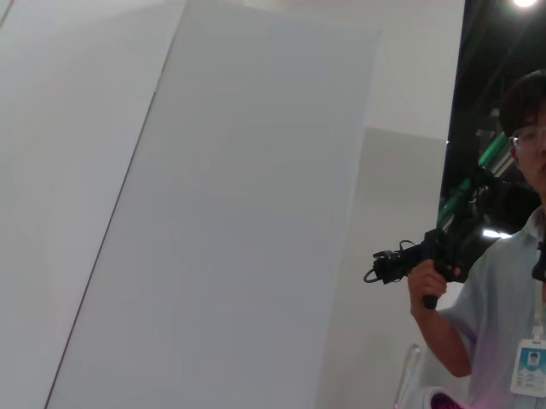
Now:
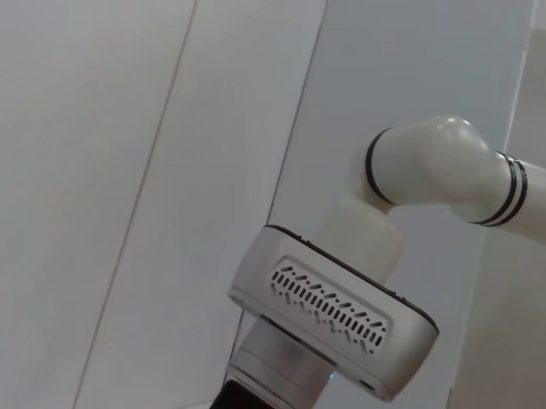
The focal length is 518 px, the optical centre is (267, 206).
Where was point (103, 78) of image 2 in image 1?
out of view
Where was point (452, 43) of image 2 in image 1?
[292, 129]
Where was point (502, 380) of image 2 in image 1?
out of view
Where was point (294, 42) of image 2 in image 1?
[122, 107]
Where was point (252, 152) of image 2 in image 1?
[57, 237]
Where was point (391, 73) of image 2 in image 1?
[230, 154]
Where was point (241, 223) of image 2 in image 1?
[36, 331]
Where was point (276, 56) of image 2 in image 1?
[99, 121]
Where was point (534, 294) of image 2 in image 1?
[355, 381]
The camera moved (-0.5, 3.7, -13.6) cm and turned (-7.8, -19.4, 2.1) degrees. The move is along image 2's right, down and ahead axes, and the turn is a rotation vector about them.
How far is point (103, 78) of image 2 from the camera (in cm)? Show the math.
Match in image 1: out of view, so can't triangulate
Depth ≈ 50.6 cm
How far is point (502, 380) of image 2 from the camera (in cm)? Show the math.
Match in image 1: out of view, so can't triangulate
Depth ≈ 165.9 cm
